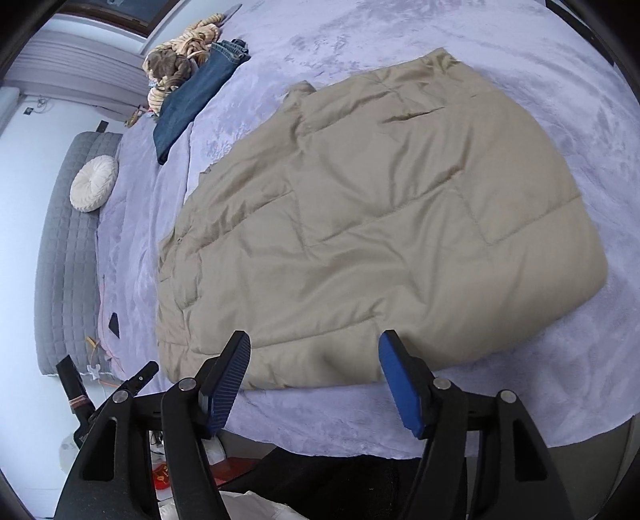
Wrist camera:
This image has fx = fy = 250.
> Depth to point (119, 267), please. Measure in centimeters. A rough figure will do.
68 centimeters.
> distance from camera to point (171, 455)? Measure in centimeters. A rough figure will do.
4 centimeters.
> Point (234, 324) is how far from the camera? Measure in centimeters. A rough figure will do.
22 centimeters.
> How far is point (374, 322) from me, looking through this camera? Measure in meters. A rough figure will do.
0.14 meters.
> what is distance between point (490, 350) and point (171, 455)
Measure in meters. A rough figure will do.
0.15 meters.
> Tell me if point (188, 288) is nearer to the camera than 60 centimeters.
Yes.
